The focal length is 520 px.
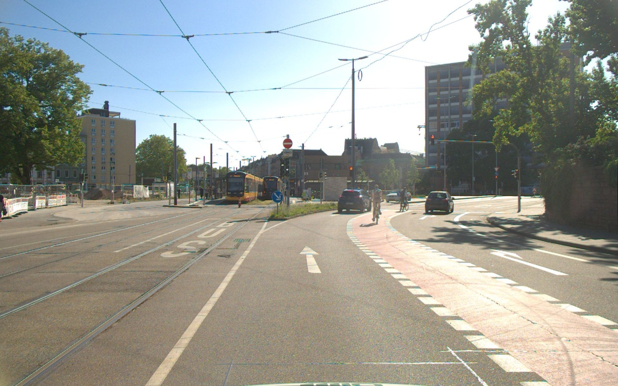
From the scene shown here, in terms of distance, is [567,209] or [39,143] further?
[39,143]

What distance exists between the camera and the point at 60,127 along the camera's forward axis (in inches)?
2676

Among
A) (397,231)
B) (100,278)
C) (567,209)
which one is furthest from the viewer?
(567,209)

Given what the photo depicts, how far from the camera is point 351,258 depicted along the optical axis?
11846mm

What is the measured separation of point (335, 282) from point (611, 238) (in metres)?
12.1

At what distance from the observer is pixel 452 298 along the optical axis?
764cm

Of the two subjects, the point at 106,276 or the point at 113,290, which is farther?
the point at 106,276

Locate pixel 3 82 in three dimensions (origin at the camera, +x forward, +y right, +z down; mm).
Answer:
(60369, -36143, -11917)

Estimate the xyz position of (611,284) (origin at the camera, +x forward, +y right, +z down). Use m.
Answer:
(8.97, 5.13, 1.55)

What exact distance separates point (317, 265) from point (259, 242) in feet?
15.9

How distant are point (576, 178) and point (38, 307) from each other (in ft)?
71.1

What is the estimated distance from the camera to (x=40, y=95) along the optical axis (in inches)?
2633

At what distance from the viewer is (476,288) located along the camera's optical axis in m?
8.38

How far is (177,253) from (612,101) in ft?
102

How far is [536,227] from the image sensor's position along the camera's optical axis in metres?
22.2

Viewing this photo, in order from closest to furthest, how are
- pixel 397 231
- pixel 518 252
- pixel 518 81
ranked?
pixel 518 252 → pixel 397 231 → pixel 518 81

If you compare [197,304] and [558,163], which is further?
[558,163]

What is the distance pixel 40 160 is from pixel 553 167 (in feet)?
221

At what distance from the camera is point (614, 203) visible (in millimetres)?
19258

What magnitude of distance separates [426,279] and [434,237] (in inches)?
369

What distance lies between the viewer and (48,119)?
7038cm

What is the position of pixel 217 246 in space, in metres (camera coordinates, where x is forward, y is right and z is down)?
(14.35, -2.67, 1.49)

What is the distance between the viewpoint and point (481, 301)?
7.46m
